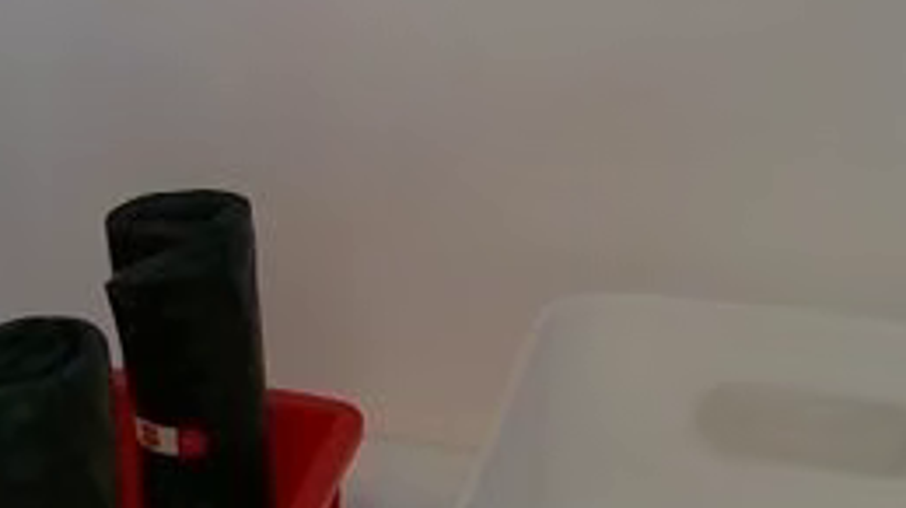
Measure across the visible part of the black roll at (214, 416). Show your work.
True span ≈ 4.1 cm
Edges: (137, 423), (263, 413)
Span in pixels = √((263 − 137)² + (423 − 413)²) = 126 px
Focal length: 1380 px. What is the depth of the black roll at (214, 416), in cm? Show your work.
Depth = focal length × true span ÷ span in pixels = 1380 × 4.1 ÷ 126 = 44.9 cm
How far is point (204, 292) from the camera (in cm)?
42.7
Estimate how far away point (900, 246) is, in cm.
52.6
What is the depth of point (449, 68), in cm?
54.9
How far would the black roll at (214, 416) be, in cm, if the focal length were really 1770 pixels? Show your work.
Depth = focal length × true span ÷ span in pixels = 1770 × 4.1 ÷ 126 = 57.6 cm
